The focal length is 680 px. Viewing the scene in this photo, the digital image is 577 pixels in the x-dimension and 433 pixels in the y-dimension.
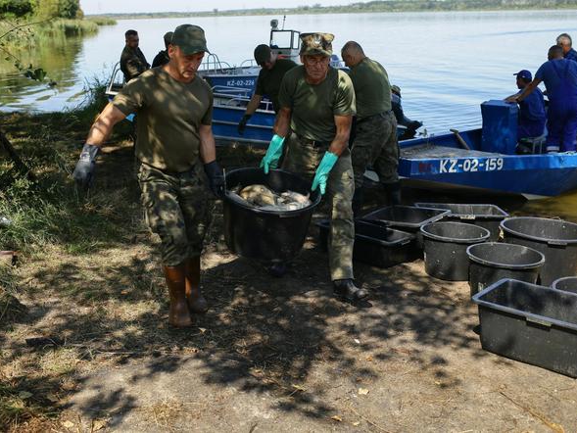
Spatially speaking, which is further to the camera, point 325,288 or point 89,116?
point 89,116

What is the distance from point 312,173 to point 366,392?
87.8 inches

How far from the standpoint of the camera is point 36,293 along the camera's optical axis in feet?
18.4

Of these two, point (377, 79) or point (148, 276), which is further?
point (377, 79)

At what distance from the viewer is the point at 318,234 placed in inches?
304

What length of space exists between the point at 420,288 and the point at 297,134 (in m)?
1.83

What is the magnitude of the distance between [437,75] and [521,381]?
84.7ft

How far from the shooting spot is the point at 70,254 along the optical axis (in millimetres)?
6461

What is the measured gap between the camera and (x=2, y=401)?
3886 mm

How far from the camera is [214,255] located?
6.86 metres

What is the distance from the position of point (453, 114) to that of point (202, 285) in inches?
598

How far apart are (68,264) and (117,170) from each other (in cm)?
386

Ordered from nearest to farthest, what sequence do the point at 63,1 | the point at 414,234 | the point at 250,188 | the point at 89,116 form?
the point at 250,188 → the point at 414,234 → the point at 89,116 → the point at 63,1

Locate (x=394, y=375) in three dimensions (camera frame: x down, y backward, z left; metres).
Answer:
(1.10, -4.69, -0.73)

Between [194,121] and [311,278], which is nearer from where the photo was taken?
[194,121]

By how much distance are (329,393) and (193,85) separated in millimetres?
2334

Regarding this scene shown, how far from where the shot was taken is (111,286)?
5883 mm

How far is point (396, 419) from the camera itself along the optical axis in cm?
414

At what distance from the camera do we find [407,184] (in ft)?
31.7

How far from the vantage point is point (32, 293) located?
561 cm

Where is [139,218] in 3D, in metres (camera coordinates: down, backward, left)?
(0.03, -7.63, 1.69)

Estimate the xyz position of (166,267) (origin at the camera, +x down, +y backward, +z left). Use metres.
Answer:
(0.38, -4.97, 0.90)

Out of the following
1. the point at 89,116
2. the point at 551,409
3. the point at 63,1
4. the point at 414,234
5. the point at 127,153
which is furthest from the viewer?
the point at 63,1
